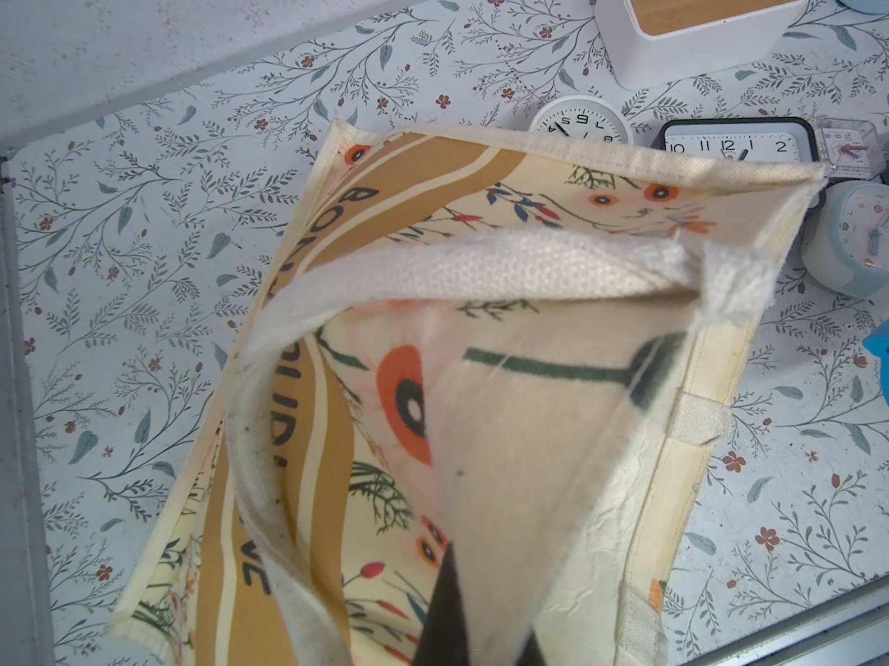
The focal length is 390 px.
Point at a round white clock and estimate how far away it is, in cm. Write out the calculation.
Position in the image: (574, 116)
Opposite edges: (539, 110), (628, 124)
Size in the image = √((628 - 539)² + (124 - 110)²) = 90 px
Actual size ≈ 8.7 cm
Distance = focal length × actual size / size in the image = 390 × 8.7 / 90 = 37.7 cm
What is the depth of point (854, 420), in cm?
35.1
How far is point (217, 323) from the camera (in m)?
0.397
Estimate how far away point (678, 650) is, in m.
0.322
